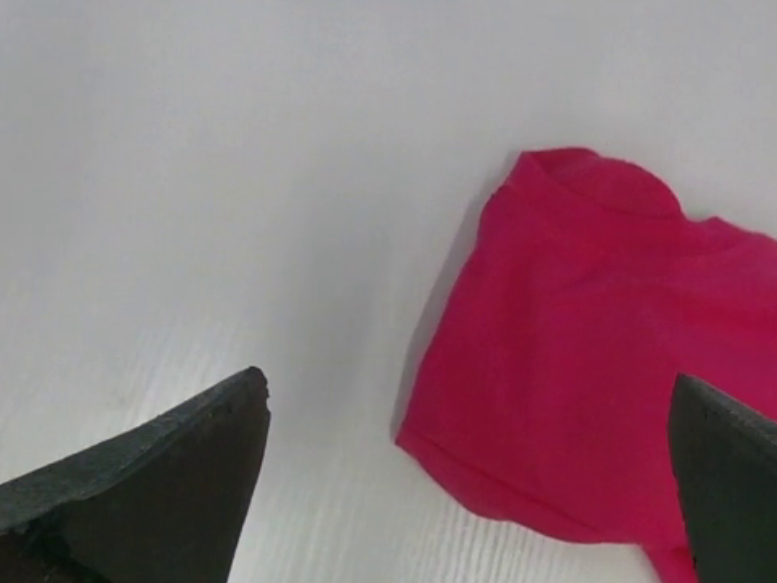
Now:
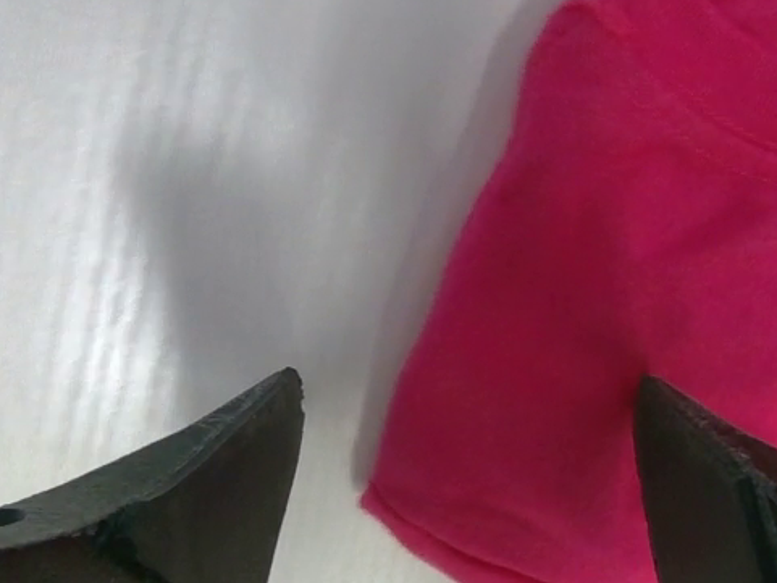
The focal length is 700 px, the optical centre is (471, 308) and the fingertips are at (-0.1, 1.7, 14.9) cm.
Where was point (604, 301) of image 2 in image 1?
[526, 328]
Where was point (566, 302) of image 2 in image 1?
[507, 329]
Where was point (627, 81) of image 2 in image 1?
[528, 222]
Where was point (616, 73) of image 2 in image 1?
[521, 213]
